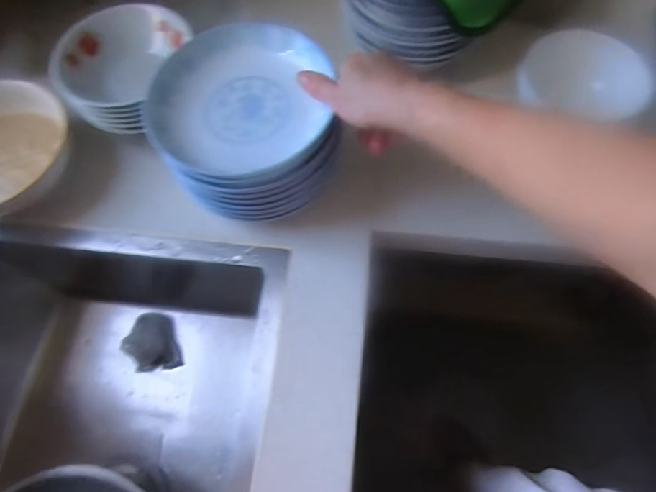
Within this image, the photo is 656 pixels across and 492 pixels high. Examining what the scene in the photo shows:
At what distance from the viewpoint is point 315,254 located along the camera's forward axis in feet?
1.496

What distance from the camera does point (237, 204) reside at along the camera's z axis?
0.414 meters

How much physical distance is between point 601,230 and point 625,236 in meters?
0.012

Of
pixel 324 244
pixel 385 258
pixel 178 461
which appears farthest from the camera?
pixel 385 258

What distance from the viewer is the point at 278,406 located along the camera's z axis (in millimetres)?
404

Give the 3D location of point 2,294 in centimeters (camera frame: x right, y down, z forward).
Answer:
(-43.7, 6.5, 57.3)

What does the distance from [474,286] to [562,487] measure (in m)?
0.550

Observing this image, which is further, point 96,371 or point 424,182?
point 96,371

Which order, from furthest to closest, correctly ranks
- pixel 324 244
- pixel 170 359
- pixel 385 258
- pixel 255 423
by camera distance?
1. pixel 385 258
2. pixel 170 359
3. pixel 324 244
4. pixel 255 423

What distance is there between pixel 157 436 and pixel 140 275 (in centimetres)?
22.8

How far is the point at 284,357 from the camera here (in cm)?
41.9

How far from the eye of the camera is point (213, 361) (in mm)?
593

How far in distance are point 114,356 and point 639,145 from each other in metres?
0.645

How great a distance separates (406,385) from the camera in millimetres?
961

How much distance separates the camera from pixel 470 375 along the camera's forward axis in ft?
3.103

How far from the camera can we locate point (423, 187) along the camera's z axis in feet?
1.522

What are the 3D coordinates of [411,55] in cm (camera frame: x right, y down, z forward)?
(9.7, -22.2, 49.5)

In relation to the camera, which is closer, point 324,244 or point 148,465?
point 324,244

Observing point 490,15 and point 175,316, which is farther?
point 175,316

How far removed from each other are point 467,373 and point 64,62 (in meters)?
0.908

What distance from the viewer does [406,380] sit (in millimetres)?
961

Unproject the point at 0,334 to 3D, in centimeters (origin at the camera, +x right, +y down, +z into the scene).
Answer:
(-44.8, 12.1, 58.3)

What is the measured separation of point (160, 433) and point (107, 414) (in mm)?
80
